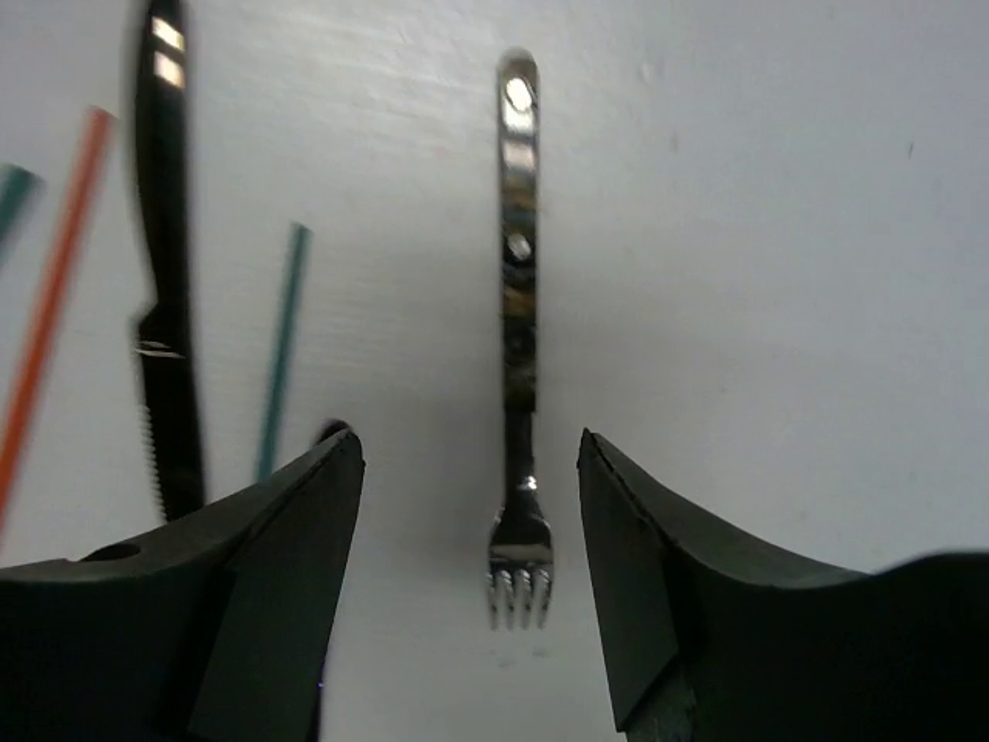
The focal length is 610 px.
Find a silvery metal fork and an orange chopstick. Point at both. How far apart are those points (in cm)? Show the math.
Silvery metal fork: pixel (519, 549), depth ≈ 23.5 cm
Orange chopstick: pixel (36, 351), depth ≈ 20.7 cm
Difference in the image plane ≈ 18.5 cm
Depth difference = 23.5 - 20.7 = 2.8 cm
Total distance = sqrt(difference in the image plane^2 + depth difference^2) = sqrt(18.5^2 + 2.8^2) = 18.7 cm
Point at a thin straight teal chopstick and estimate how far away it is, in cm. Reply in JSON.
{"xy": [300, 235], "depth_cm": 20.1}
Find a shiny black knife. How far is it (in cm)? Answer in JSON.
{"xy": [163, 348], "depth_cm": 20.9}
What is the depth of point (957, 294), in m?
0.220
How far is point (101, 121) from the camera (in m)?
0.188
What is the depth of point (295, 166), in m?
0.195
